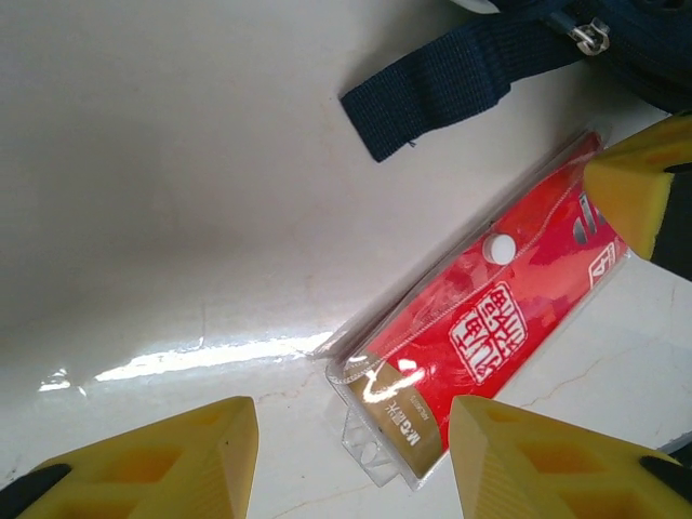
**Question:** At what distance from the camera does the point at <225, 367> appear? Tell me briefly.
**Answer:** About 13.4 cm from the camera.

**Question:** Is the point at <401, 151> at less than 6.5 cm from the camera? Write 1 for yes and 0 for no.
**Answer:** 0

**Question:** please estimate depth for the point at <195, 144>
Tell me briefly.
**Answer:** 11.7 cm, roughly.

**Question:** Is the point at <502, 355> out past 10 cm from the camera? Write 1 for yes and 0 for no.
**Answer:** 1

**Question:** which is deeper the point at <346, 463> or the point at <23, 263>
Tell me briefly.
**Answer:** The point at <346, 463> lies farther out.

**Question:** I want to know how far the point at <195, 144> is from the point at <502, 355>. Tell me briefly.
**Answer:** It comes to 15.1 cm.

